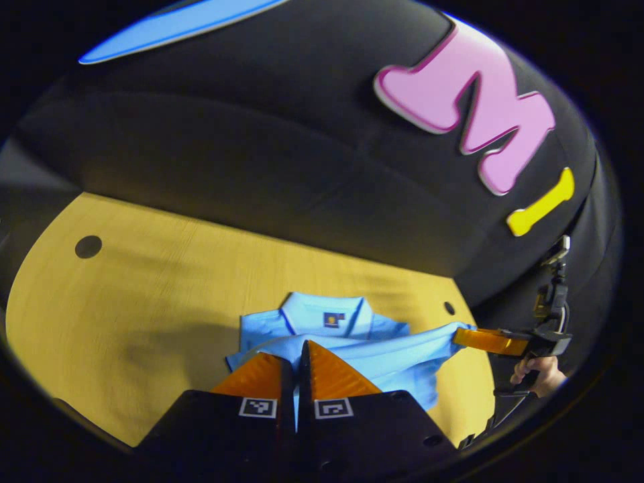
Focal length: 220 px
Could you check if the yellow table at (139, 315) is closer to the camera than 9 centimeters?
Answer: No.
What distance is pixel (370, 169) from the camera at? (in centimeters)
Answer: Approx. 25.0 centimeters.
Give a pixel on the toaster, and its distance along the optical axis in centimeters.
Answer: I can't tell, because I don't see any toaster.
